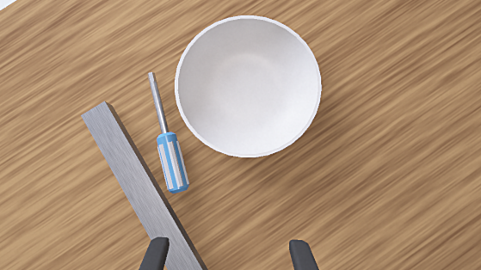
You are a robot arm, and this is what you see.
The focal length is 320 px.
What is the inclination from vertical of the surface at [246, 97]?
90 degrees.

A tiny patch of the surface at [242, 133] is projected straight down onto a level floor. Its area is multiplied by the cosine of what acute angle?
28 degrees.

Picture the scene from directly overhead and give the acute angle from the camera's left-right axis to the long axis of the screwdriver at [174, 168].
75 degrees.

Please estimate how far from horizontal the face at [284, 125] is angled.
39 degrees.

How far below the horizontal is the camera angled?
83 degrees.

